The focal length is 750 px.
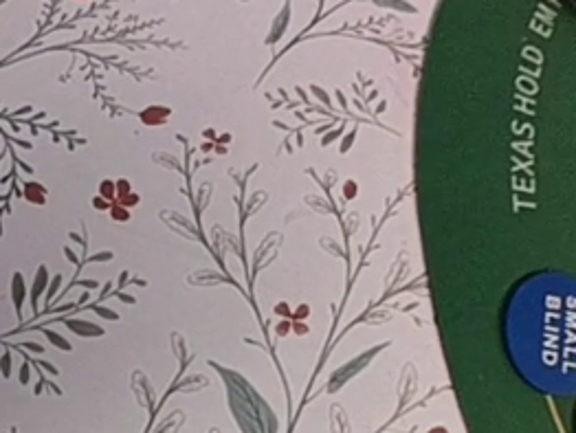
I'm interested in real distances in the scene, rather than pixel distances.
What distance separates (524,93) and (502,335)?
11.1 cm

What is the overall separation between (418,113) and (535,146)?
0.054 meters

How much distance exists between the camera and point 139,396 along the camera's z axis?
0.820ft

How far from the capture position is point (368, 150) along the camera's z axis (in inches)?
11.89

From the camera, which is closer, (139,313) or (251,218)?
(139,313)

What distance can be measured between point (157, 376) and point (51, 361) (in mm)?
38

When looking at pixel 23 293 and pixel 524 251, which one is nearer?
pixel 23 293

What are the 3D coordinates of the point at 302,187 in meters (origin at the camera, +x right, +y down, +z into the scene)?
(0.006, -0.011, 0.291)

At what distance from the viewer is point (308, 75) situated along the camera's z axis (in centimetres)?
31.1

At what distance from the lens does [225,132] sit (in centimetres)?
29.4

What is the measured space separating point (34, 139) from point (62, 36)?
0.167ft

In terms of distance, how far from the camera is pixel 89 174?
27.8 centimetres

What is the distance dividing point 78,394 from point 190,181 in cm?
9.1

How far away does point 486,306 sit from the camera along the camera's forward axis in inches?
11.16

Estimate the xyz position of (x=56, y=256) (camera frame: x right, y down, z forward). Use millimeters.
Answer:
(-84, 14, 264)

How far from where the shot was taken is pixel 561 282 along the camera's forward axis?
290mm

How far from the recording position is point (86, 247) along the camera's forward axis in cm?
26.7

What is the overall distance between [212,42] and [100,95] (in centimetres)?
5.3

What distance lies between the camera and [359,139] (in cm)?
30.3

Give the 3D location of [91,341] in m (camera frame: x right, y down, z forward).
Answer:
(-0.069, 0.044, 0.254)
